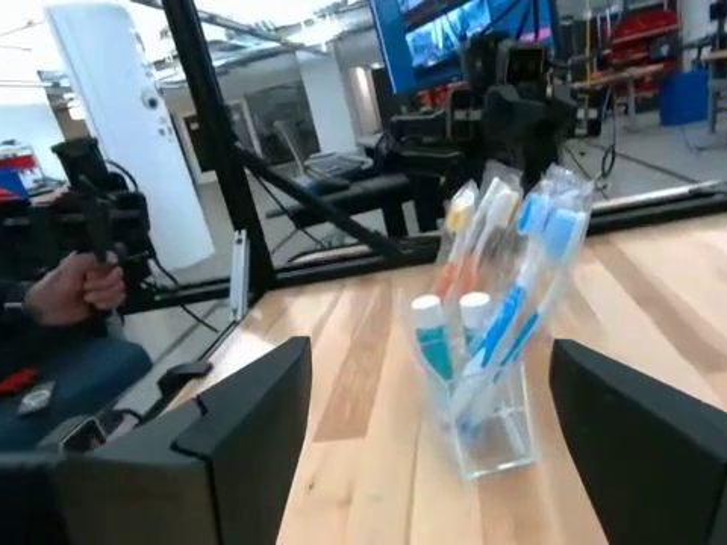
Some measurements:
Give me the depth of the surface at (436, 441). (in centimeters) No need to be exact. 37
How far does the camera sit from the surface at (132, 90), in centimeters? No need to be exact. 427
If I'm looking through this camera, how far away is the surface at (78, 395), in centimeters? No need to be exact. 136
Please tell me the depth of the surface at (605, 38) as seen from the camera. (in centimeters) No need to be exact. 515
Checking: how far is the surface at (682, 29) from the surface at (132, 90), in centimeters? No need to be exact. 535
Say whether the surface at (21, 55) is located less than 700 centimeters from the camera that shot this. Yep.
